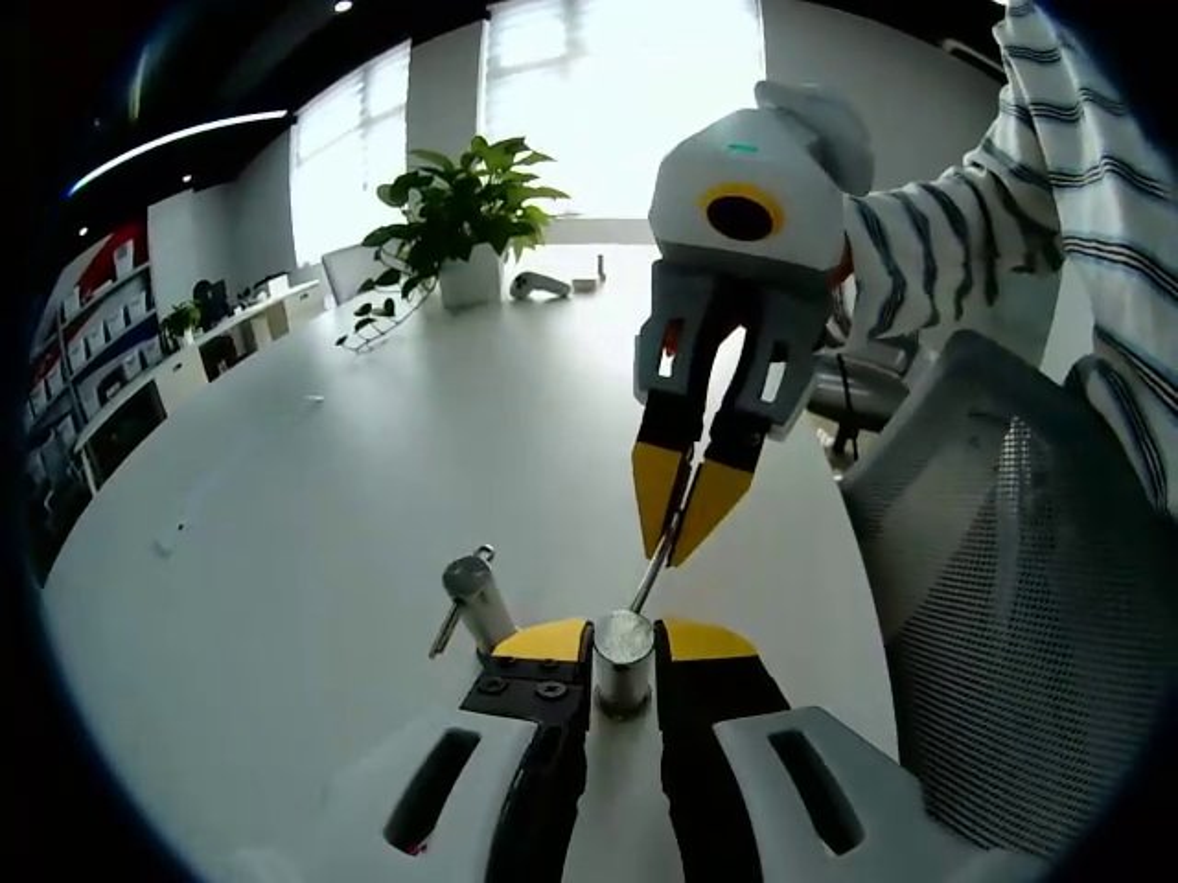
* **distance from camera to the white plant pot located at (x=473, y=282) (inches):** 27
